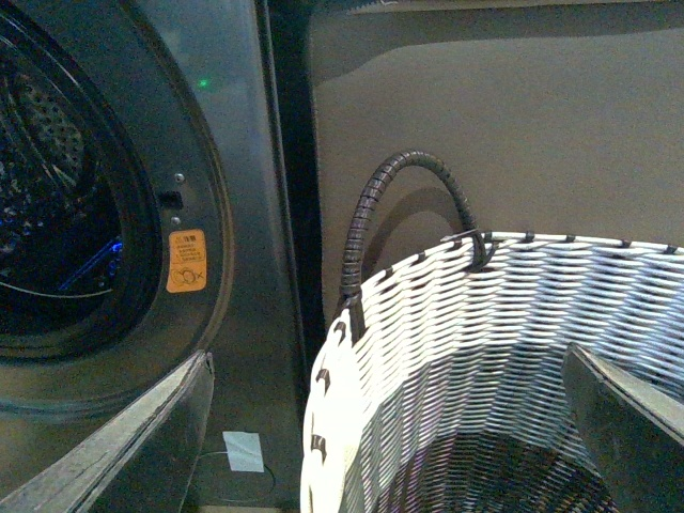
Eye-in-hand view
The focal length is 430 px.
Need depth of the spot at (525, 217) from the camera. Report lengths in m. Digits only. 0.346
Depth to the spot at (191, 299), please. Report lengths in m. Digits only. 0.388
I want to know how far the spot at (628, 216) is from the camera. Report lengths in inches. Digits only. 13.3
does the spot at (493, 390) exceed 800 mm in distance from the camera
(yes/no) No
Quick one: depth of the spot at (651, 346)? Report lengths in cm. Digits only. 37.9
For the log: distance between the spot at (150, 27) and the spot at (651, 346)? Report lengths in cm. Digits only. 47.4
